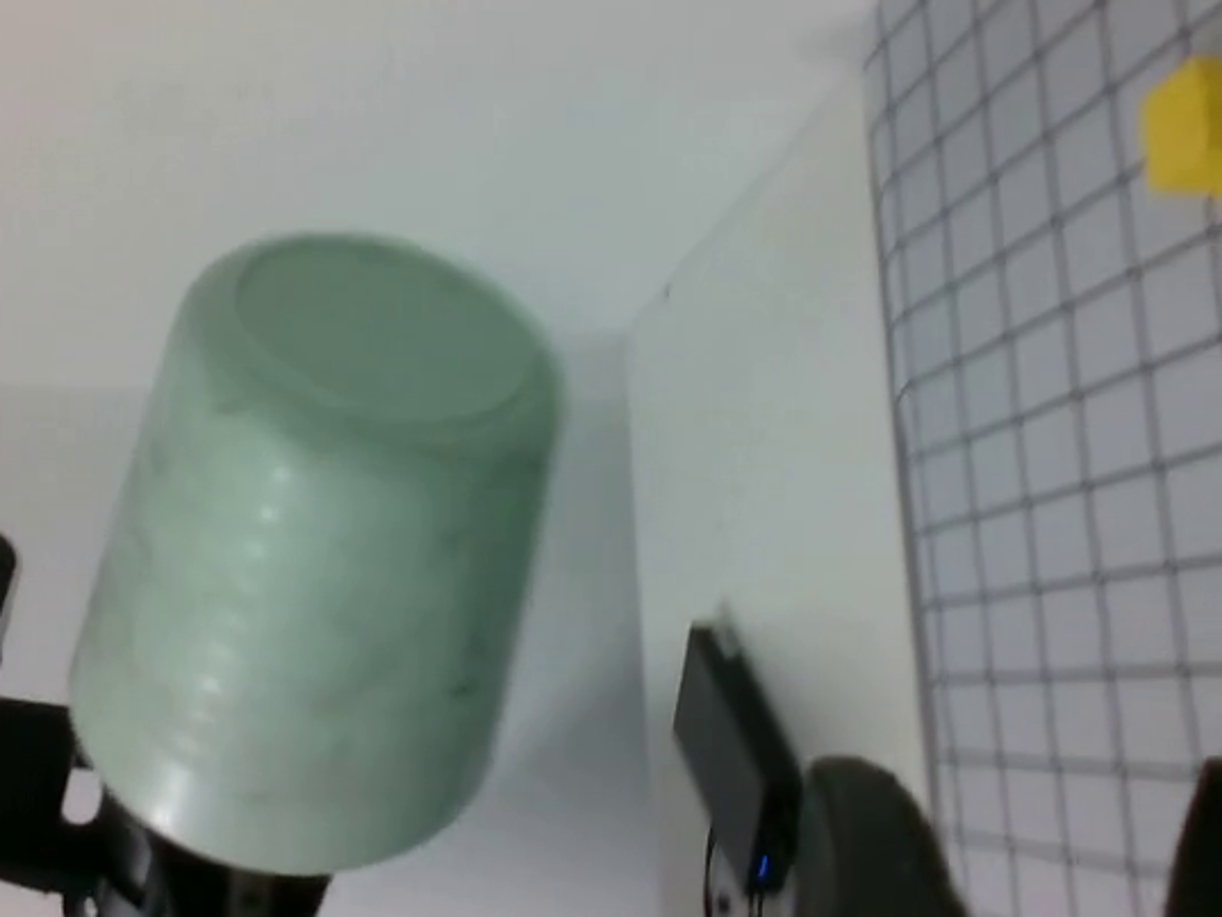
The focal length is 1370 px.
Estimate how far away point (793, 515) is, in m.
0.899
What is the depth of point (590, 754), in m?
1.371
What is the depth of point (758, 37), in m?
0.780
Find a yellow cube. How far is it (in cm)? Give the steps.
Pixel: (1184, 105)
Edge pixels: (1182, 67), (1182, 194)
Size in pixels = 194 - 67 = 127 px
Actual size: about 4.4 cm
Depth = focal length * actual size / size in pixels = 1370 * 4.4 / 127 = 47.5 cm
